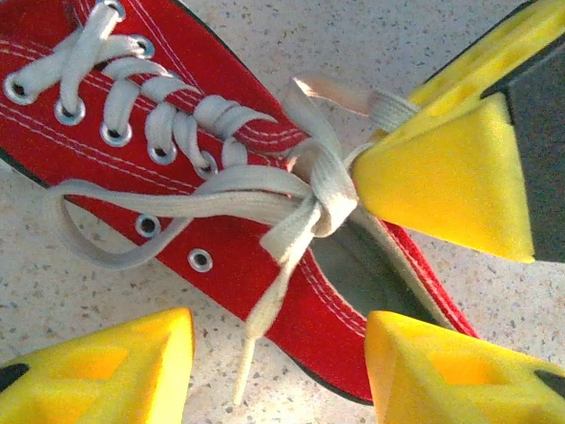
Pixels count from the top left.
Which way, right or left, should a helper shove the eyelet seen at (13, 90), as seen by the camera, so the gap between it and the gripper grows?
Left.

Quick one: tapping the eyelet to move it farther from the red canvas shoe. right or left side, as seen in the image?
Right.

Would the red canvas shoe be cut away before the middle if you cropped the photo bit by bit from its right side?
No.

